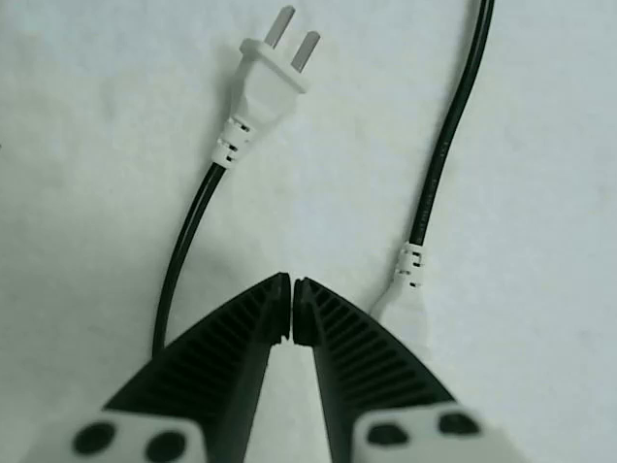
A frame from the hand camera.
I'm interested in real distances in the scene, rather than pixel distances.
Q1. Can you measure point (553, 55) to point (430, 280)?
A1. approximately 103 mm

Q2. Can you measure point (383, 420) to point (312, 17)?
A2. approximately 140 mm

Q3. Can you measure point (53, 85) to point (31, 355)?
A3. approximately 90 mm

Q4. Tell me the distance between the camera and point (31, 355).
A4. approximately 144 mm

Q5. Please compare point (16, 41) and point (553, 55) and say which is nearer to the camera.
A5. point (16, 41)

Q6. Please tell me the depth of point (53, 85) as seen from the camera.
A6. approximately 146 mm

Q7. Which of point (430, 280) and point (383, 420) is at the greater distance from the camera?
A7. point (430, 280)

